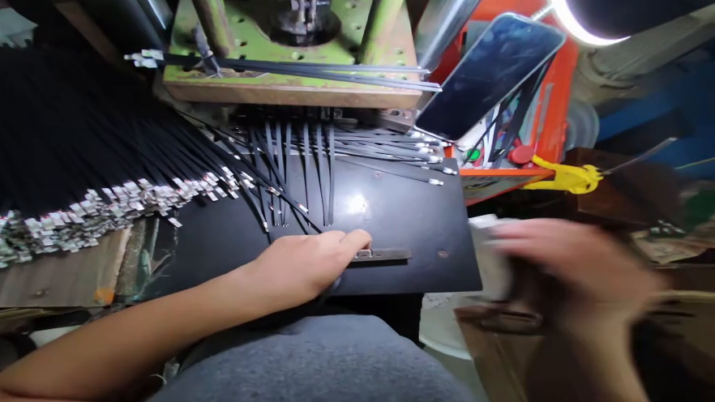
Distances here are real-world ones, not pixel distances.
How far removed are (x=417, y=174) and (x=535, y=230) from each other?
21.0cm

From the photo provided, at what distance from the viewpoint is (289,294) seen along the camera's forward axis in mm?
178

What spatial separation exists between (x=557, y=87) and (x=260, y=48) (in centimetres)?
48.8

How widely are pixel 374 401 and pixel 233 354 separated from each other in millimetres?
112

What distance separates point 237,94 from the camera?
0.862ft

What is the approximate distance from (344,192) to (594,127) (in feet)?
3.78

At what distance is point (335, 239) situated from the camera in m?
0.22

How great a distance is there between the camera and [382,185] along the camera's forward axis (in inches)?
14.97

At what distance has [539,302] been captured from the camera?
0.661 feet

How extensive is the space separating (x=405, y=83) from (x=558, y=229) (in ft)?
0.76

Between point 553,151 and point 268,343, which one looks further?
point 553,151

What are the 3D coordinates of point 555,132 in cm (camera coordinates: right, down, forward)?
(32.9, -14.9, 50.9)

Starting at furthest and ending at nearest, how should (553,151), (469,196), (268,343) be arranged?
1. (469,196)
2. (553,151)
3. (268,343)

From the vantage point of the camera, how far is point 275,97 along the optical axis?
0.896ft

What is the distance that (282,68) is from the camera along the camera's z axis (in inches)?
10.67

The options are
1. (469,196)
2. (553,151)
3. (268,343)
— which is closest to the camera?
(268,343)

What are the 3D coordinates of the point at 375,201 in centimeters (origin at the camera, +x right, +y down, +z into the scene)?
(2.3, 0.3, 36.5)

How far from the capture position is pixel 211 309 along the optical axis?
16.2 cm

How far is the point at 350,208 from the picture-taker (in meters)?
0.35

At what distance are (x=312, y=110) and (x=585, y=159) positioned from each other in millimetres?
799

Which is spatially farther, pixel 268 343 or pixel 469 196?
pixel 469 196

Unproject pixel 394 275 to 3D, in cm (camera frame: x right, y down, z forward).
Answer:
(4.6, 12.9, 32.3)
